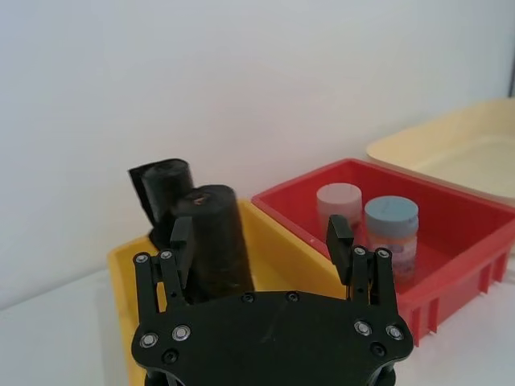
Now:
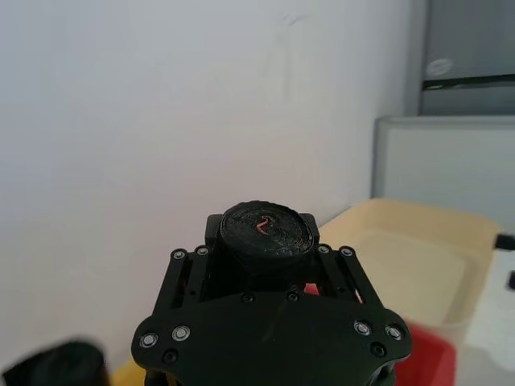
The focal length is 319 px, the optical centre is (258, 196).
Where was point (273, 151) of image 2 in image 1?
[371, 45]
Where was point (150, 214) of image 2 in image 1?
[242, 99]
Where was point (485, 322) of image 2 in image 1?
out of view
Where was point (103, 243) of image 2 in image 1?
[205, 119]
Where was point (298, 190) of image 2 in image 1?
[400, 91]
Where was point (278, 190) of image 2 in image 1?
[374, 88]
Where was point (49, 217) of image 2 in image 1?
[164, 92]
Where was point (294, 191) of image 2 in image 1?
[395, 92]
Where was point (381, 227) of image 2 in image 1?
[502, 132]
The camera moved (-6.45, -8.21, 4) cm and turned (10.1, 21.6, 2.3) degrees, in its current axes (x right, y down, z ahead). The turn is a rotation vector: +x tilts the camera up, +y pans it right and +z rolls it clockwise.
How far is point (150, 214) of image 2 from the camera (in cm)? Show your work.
In image 1: (242, 99)
Lens distortion: small
Without the rotation = (242, 99) rotated by (-10.1, -21.6, -2.3) degrees = (113, 155)
Parallax in y = 155 - 214 = -59 px
Pixels from centre = 155 - 196 = -41 px
Depth = (focal length × move down - pixels from centre × move ahead) / parallax = (319 × (-8.21) - (-41) × 4) / (-59) = (-2618.99 - (-164)) / (-59) = -2454.99 / (-59) = 41.6 cm
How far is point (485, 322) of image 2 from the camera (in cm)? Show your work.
In image 1: out of view, so can't triangulate
Depth ≈ 45.5 cm
